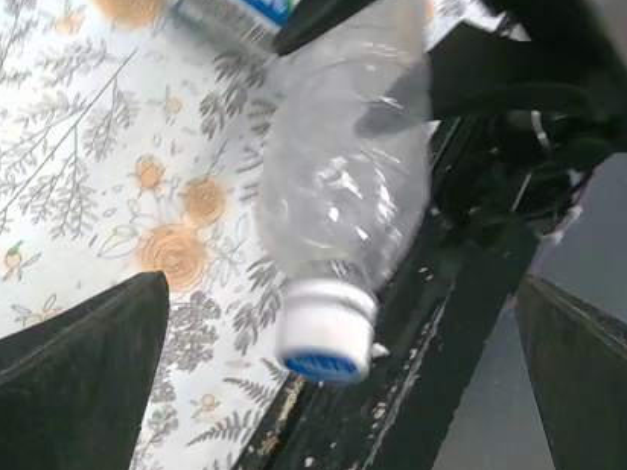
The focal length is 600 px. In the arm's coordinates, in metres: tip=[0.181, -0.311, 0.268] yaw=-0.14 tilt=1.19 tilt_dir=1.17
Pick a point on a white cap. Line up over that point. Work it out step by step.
White cap: at (324, 344)
Where the gripper would land: (121, 327)
Gap right in the picture ~ 0.012 m
Gap up in the picture ~ -0.012 m
Picture right, in the arm's axes = (cos(yaw), sin(yaw)) = (cos(-0.14), sin(-0.14)) = (0.990, -0.140)
Picture up, in the arm's axes = (-sin(yaw), cos(yaw)) = (0.140, 0.990)
Move = gap right * picture right + gap up * picture up = 0.012 * (0.990, -0.140) + (-0.012) * (0.140, 0.990) = (0.010, -0.014) m
Goal = tip + move = (0.181, -0.311) + (0.010, -0.014) = (0.191, -0.325) m
Length of the move = sqrt(0.010**2 + (-0.014)**2) = 0.017 m
Already lined up (within 0.02 m)? 0.017 < 0.02, so yes
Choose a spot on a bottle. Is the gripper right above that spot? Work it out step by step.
Bottle: at (341, 200)
Where the gripper would land: (121, 327)
Gap right in the picture ~ 0.020 m
Gap up in the picture ~ 0.034 m
Picture right, in the arm's axes = (cos(yaw), sin(yaw)) = (cos(-0.14), sin(-0.14)) = (0.990, -0.140)
Picture up, in the arm's axes = (-sin(yaw), cos(yaw)) = (0.140, 0.990)
Move = gap right * picture right + gap up * picture up = 0.020 * (0.990, -0.140) + 0.034 * (0.140, 0.990) = (0.025, 0.031) m
Goal = tip + move = (0.181, -0.311) + (0.025, 0.031) = (0.206, -0.280) m
Length of the move = sqrt(0.025**2 + 0.031**2) = 0.040 m
Lined up (within 0.02 m)? 0.040 >= 0.02, so no
